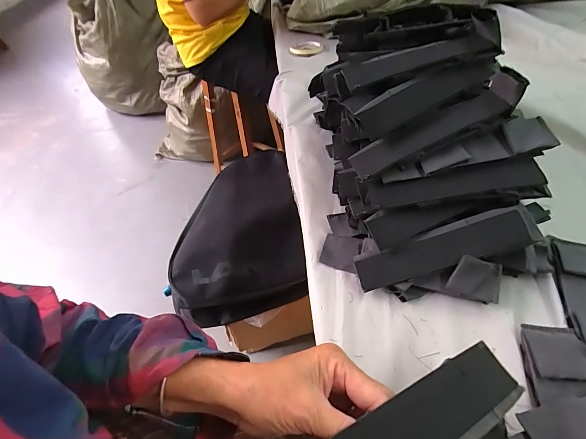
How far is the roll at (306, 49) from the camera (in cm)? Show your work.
Endpoints: (290, 53), (323, 45)
Real span ≈ 9.4 cm
Apparent span = √((323 − 290)² + (53 − 45)²) = 34 px
Focal length ≈ 330 px
Distance = focal length × real span ÷ apparent span = 330 × 9.4 ÷ 34 = 91.2 cm
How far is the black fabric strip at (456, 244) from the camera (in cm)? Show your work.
Endpoints: (356, 272), (534, 222)
Real span ≈ 20.8 cm
Apparent span = √((534 − 356)² + (272 − 222)²) = 185 px
Distance = focal length × real span ÷ apparent span = 330 × 20.8 ÷ 185 = 37.1 cm
